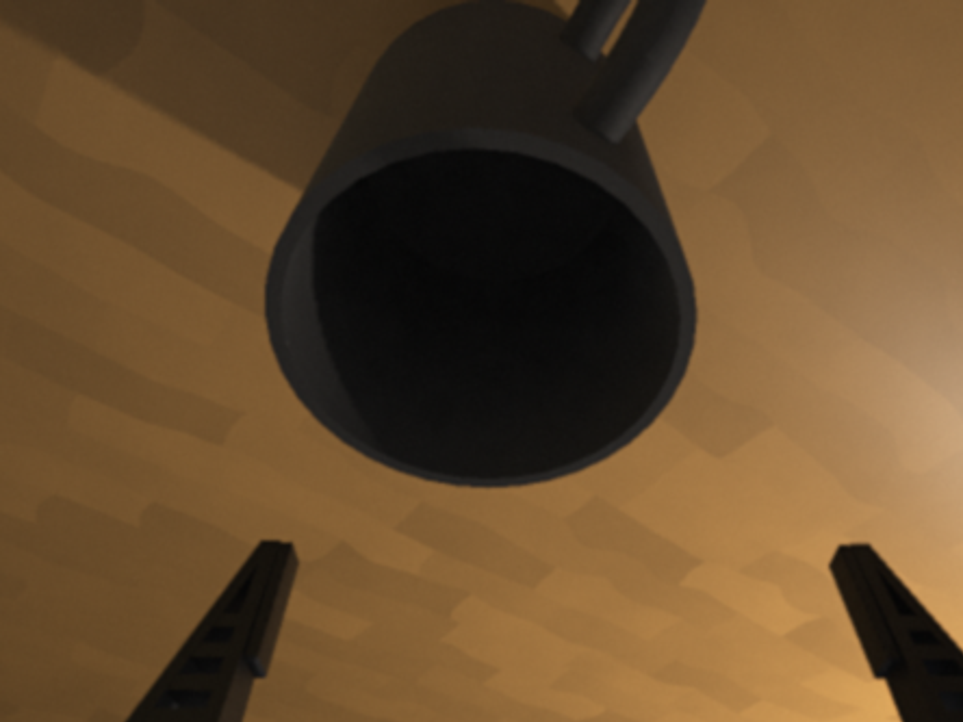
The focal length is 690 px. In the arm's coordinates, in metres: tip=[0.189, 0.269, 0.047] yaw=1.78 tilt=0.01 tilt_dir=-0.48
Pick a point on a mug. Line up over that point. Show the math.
Mug: at (491, 252)
Going straight down, the gripper lands at: (548, 254)
Gap right in the picture ≈ -0.018 m
Gap up in the picture ≈ 0.000 m
Picture right, in the arm's axes = (cos(yaw), sin(yaw)) = (cos(1.78), sin(1.78)) = (-0.208, 0.978)
Picture up, in the arm's axes = (-sin(yaw), cos(yaw)) = (-0.978, -0.208)
Move = gap right * picture right + gap up * picture up = -0.018 * (-0.208, 0.978) + 0.000 * (-0.978, -0.208) = (0.004, -0.018) m
Target = tip + move = (0.189, 0.269) + (0.004, -0.018) = (0.193, 0.251) m
Length of the move = sqrt(0.004^2 + (-0.018)^2) = 0.018 m
Already lined up (within 0.02 m)? 0.018 < 0.02, so yes
